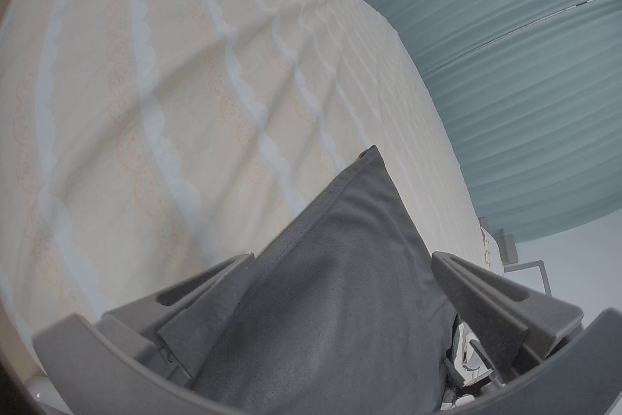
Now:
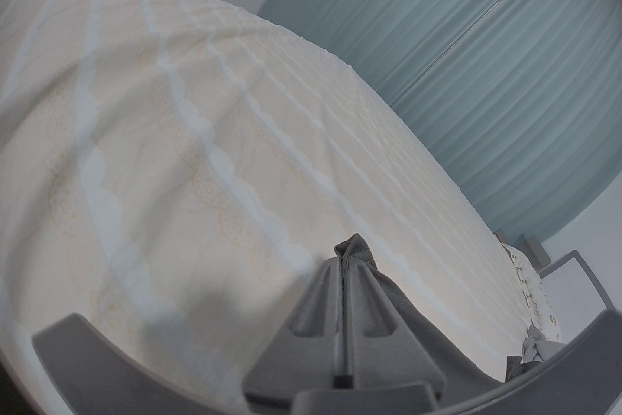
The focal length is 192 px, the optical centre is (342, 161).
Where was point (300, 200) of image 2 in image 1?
[366, 119]
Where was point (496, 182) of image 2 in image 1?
[493, 174]
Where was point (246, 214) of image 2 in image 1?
[349, 115]
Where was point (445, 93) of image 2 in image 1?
[475, 80]
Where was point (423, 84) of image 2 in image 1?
[457, 66]
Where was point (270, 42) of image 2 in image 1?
[345, 7]
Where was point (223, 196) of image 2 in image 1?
[342, 106]
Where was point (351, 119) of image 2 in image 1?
[391, 82]
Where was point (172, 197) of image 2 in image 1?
[327, 99]
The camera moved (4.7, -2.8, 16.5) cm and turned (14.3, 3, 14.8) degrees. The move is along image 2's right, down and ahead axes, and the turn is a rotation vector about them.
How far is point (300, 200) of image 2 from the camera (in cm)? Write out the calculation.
In image 1: (366, 119)
Lens distortion: small
Corrected for the turn = (366, 119) rotated by (-14.3, -3, -14.8) degrees = (350, 164)
Shift in x = 350 - 300 = 50 px
Pixels from centre = 350 - 342 = 8 px
Depth = (focal length × move right - pixels from centre × move ahead) / shift = (192 × 4.7 - 8 × 16.5) / 50 = (902.4 - 132) / 50 = 770.4 / 50 = 15.4 cm
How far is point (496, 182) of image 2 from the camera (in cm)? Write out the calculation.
In image 1: (493, 174)
Lens distortion: too large to triangulate
Depth by eye ≈ 115.3 cm
